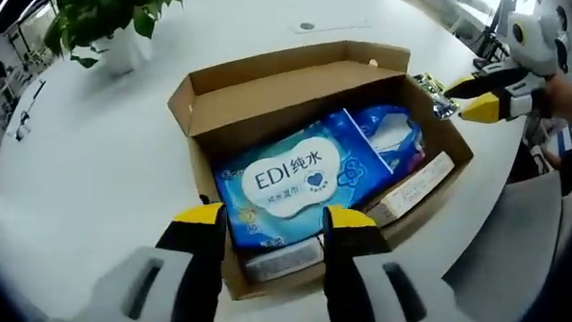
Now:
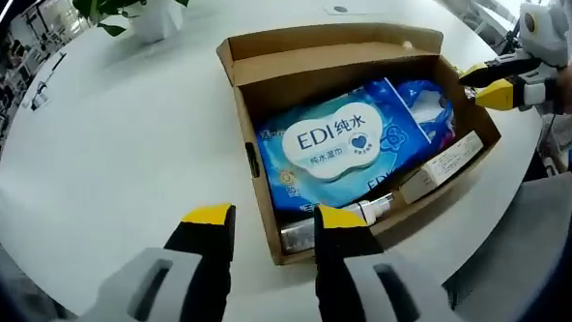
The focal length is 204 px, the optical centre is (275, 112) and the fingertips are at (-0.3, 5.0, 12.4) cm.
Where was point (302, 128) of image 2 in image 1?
[260, 167]
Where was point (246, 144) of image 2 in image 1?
[201, 196]
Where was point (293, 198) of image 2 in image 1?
[254, 235]
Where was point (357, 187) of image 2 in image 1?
[314, 222]
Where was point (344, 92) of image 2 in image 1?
[301, 128]
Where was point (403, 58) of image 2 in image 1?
[364, 85]
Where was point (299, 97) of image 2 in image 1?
[255, 137]
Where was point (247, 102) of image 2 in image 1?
[204, 148]
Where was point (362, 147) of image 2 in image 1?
[318, 184]
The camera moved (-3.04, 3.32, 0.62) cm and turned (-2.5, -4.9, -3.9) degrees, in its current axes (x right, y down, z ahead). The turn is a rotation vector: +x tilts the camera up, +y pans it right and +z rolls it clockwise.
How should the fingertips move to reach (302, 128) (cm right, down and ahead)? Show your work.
Match in image 1: (260, 167)
Lens distortion: small
With the camera's turn undone = (260, 167) rotated by (2.5, 4.9, 3.9) degrees = (274, 157)
Shift in y = 157 − 128 = 29 px
Pixels from centre = 157 − 112 = 45 px
Depth = (focal length × move down − pixels from centre × move ahead) / shift = (204 × 3.32 − 45 × 0.62) / 29 = (677.28 − 27.9) / 29 = 649.38 / 29 = 22.4 cm
Right of the camera = (x − centre x) × depth / focal length = (302 − 275) × 22.4 / 204 = 3.0 cm
Down from the camera = (y − centre y) × depth / focal length = (128 − 112) × 22.4 / 204 = 1.8 cm
From the fingertips = (right, down, depth) − fingertips = (3.0, 1.8, 22.4) − (-0.3, 5.0, 12.4) = (3.3, -3.2, 10.0) cm
Between the fingers? no
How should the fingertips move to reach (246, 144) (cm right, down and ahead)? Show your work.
Match in image 1: (201, 196)
Lens distortion: too large to triangulate
Depth ≈ 15.0 cm
Right of the camera = (x − centre x) × depth / focal length = (246 − 275) × 15.0 / 204 = -2.1 cm
Down from the camera = (y − centre y) × depth / focal length = (144 − 112) × 15.0 / 204 = 2.4 cm
From the fingertips = (right, down, depth) − fingertips = (-2.1, 2.4, 15.0) − (-0.3, 5.0, 12.4) = (-1.8, -2.6, 2.6) cm
Between the fingers? no
